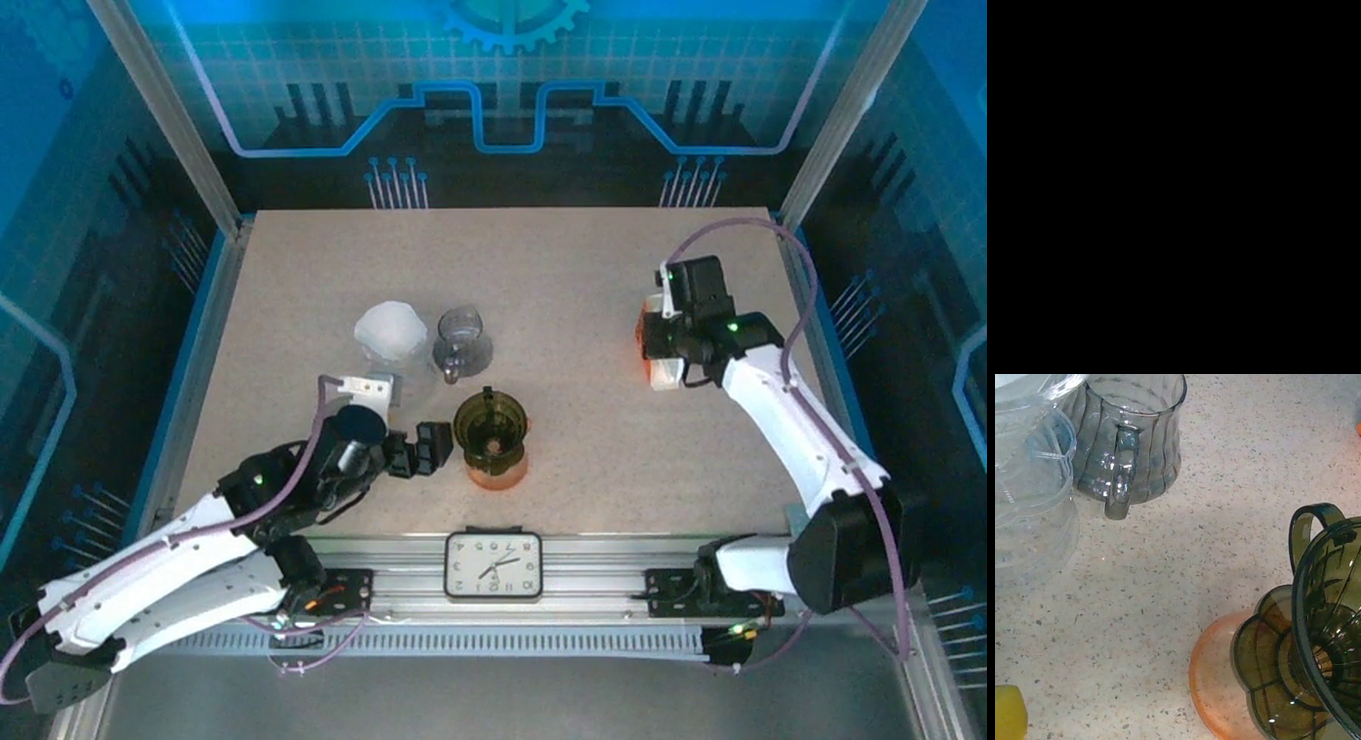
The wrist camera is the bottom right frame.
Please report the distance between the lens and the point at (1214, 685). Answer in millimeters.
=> 280 mm.
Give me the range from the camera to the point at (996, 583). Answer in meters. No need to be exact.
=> That's 0.27 m.
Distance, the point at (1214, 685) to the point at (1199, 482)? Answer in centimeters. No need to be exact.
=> Roughly 19 cm in a straight line.
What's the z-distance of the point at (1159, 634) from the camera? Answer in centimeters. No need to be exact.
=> Its depth is about 29 cm.
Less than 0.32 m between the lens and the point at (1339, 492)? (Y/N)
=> N
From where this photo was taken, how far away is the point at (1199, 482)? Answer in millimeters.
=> Looks like 365 mm.
